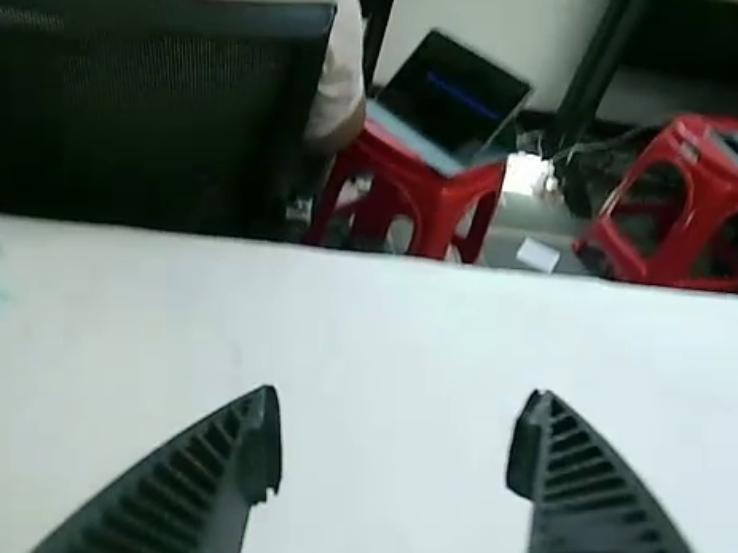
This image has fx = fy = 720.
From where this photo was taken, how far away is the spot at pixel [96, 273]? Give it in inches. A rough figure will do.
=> Around 19 in.
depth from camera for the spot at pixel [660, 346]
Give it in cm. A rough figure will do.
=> Around 58 cm.
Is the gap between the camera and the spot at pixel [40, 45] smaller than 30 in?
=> Yep.
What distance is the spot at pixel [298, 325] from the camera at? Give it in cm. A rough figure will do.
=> Around 49 cm.
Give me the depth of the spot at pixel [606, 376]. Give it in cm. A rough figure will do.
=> Around 54 cm.
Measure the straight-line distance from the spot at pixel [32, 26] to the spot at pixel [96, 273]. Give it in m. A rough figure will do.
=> Around 0.17 m.
